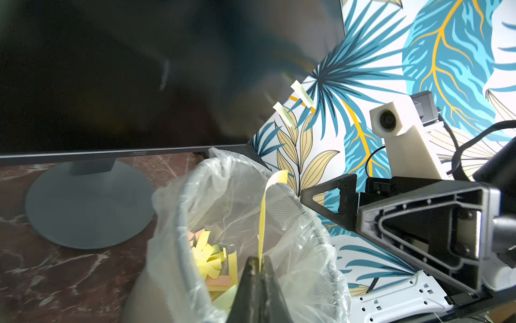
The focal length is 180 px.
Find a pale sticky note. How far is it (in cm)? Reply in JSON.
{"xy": [296, 85], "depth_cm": 43.4}
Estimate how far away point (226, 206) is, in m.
0.33
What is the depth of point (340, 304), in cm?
22.1
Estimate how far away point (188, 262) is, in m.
0.14
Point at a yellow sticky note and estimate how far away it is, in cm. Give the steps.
Pixel: (205, 234)
Edges: (199, 250), (205, 231)
Apparent span = √((205 - 199)² + (250 - 231)²) = 20 px
Real span ≈ 4.1 cm
Distance from the camera = focal length × real span / apparent span = 180 × 4.1 / 20 = 36.9 cm
